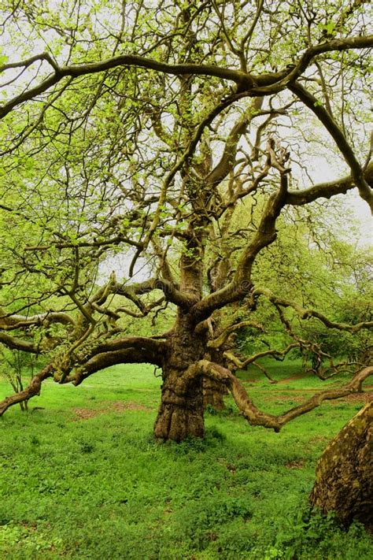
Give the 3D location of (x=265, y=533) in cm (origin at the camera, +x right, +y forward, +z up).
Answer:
(119, 637, -382)

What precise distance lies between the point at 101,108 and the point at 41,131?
238 cm

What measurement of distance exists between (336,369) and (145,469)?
8.77 metres

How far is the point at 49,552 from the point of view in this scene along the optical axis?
614 centimetres

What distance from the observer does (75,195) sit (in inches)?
279

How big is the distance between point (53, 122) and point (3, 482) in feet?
25.0

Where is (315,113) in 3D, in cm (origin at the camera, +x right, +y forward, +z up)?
(177, 579, 228)

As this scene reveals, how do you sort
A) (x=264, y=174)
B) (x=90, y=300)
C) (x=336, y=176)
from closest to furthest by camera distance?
1. (x=264, y=174)
2. (x=90, y=300)
3. (x=336, y=176)

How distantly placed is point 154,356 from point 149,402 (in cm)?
1121

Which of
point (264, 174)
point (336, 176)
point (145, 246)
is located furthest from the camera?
point (336, 176)

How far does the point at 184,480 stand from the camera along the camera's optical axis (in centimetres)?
972

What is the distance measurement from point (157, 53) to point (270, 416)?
7.15 metres

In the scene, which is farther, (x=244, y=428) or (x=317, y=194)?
(x=244, y=428)

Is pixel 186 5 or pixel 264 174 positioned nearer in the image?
pixel 186 5

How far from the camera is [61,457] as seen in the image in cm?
1123

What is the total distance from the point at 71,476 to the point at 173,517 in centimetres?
331

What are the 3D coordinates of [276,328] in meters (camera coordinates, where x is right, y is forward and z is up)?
(5.20, 24.39, -2.81)

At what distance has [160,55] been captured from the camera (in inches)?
291

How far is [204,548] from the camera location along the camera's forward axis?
21.0ft

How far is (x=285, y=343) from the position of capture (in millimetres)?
30453

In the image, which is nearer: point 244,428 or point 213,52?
point 213,52

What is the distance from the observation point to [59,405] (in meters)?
21.8

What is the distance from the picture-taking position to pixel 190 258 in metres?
14.3
